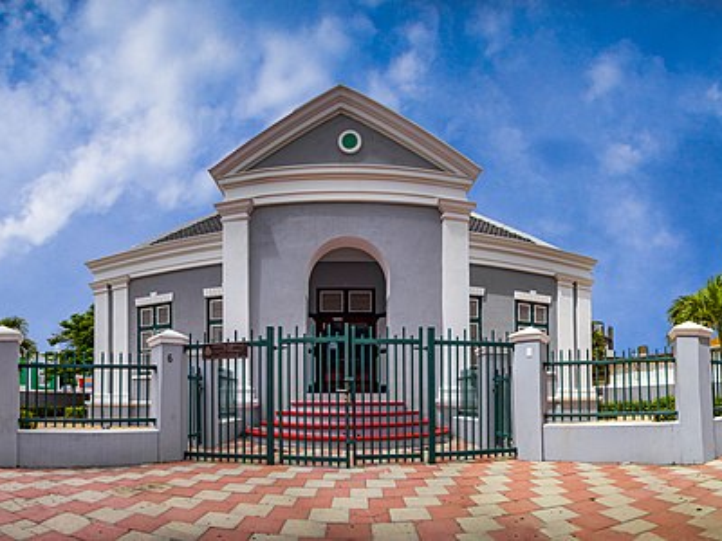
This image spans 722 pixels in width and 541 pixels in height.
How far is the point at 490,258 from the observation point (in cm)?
1654

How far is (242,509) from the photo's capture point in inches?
264

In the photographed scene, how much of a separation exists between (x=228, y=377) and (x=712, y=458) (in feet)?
24.3

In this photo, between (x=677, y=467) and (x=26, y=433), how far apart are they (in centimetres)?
911

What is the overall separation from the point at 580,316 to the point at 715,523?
1279cm

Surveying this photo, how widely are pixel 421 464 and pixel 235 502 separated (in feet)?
10.5

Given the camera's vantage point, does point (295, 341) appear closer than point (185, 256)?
Yes

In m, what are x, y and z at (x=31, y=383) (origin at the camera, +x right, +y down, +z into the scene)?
(-5.02, 1.71, 9.90)

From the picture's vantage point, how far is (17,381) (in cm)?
936

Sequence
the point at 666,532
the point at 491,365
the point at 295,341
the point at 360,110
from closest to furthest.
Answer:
the point at 666,532 < the point at 295,341 < the point at 491,365 < the point at 360,110

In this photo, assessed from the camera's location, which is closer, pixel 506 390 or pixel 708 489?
pixel 708 489

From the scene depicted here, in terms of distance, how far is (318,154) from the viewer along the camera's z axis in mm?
13972

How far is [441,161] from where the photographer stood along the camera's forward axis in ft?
46.4

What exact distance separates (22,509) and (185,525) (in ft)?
6.20

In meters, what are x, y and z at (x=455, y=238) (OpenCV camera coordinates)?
(2.00, -0.67, 13.99)

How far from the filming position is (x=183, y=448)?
9809 mm

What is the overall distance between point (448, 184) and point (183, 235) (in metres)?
8.11

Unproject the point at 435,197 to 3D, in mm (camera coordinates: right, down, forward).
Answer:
(1576, -1549, 13960)

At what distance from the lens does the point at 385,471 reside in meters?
8.71

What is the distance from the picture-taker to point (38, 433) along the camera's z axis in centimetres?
914

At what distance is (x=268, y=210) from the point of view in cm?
1379

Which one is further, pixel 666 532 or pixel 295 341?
pixel 295 341

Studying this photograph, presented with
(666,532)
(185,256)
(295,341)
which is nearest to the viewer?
(666,532)
